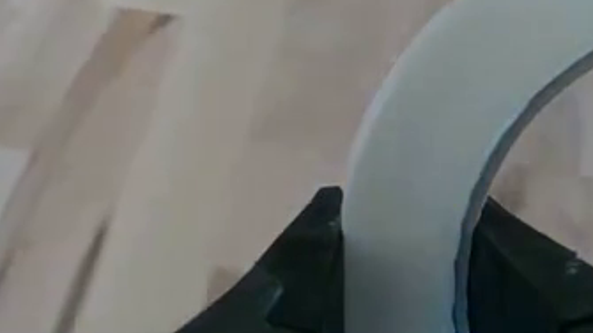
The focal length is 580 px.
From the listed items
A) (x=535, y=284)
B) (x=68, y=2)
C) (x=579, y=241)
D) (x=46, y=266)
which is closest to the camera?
(x=535, y=284)

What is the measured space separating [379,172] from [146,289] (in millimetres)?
153

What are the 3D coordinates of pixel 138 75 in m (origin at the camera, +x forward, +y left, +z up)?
(0.245, 0.066, 0.039)

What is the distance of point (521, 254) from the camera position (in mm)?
76

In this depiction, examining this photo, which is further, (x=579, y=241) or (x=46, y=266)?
(x=46, y=266)

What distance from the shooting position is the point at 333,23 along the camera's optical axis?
24.1 cm

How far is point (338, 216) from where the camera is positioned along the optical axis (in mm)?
91

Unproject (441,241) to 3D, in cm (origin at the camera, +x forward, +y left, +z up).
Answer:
(7.9, -2.0, -1.0)

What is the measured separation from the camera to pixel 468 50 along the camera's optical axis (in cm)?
7.4

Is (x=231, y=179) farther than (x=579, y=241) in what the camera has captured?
Yes

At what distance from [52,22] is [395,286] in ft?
0.767

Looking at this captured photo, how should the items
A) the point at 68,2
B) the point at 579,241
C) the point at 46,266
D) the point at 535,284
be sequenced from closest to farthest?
1. the point at 535,284
2. the point at 579,241
3. the point at 46,266
4. the point at 68,2

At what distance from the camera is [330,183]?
0.706 feet

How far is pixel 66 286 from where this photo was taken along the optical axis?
8.49 inches

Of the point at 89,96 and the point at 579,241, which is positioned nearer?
the point at 579,241

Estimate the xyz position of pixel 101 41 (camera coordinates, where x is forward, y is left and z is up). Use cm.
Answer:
(25.4, 8.4, 5.5)

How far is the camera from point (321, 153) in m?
0.220

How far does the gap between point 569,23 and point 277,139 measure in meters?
0.160

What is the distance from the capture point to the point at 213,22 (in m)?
0.250

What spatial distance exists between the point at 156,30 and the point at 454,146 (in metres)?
0.202

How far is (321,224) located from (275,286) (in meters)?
0.020

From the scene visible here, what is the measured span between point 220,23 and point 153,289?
0.113 meters

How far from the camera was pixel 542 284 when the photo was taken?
0.067 m
